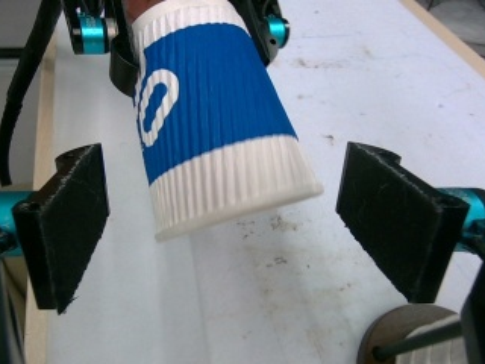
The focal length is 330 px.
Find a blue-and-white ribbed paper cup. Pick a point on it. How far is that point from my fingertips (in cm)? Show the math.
Where the fingertips would meet: at (223, 200), depth ≈ 11.2 cm
Blue-and-white ribbed paper cup: at (229, 170), depth ≈ 10.2 cm
Ahead = object depth - fingertip depth = 10.2 - 11.2 = -1.0 cm
Right of the fingertips ≈ 0.1 cm
Down from the fingertips ≈ -1.0 cm
Straight-line distance = sqrt(ahead^2 + right^2 + down^2) = sqrt((-1.0)^2 + 0.1^2 + (-1.0)^2) = 1.4 cm
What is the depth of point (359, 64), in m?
0.40
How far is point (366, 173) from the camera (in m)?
0.10
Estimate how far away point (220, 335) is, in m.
0.21
